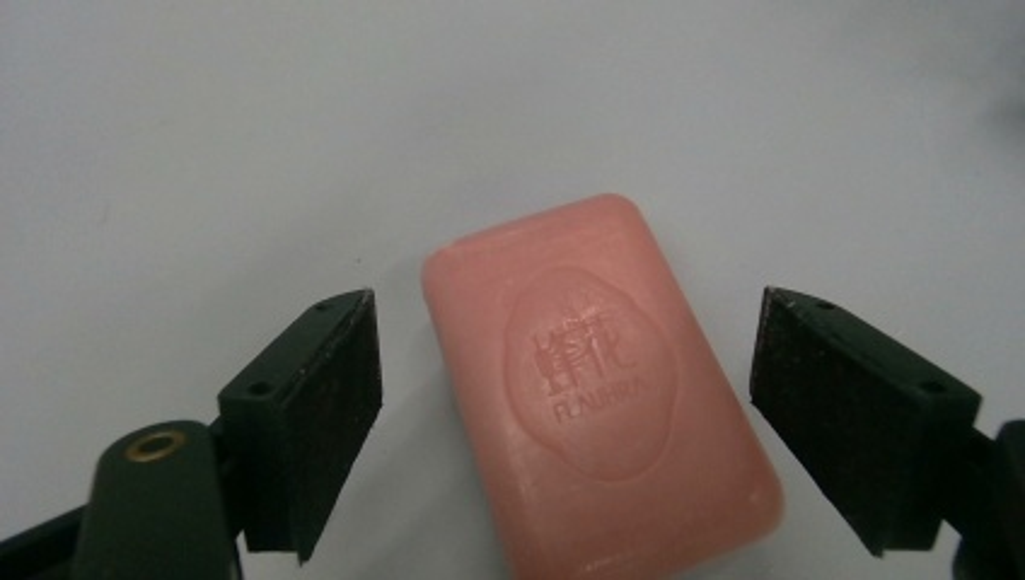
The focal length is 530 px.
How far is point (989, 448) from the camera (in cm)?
6.2
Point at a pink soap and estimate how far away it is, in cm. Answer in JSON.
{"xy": [598, 387], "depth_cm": 10.3}
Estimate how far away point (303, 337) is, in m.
0.079
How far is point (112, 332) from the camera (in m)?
0.141
